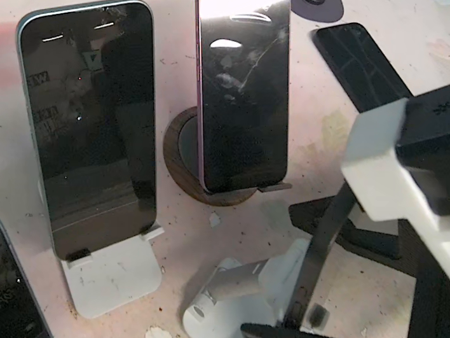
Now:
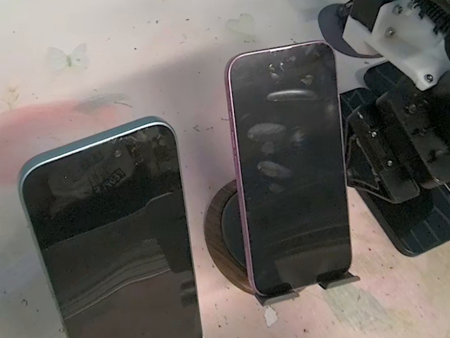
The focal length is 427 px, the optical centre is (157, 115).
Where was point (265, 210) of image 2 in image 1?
[219, 116]
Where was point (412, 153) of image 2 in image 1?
moved
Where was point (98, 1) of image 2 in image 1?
out of view
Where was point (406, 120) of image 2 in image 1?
moved
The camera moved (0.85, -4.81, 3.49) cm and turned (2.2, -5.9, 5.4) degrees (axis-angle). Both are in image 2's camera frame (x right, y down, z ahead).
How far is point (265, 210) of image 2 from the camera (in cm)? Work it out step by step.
Match in image 1: (219, 116)
Lens distortion: small, but non-square pixels can throw off triangulation
Depth ≈ 26.4 cm
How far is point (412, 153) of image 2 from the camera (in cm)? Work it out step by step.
Match in image 1: it moved, so can't triangulate
Depth ≈ 27.7 cm
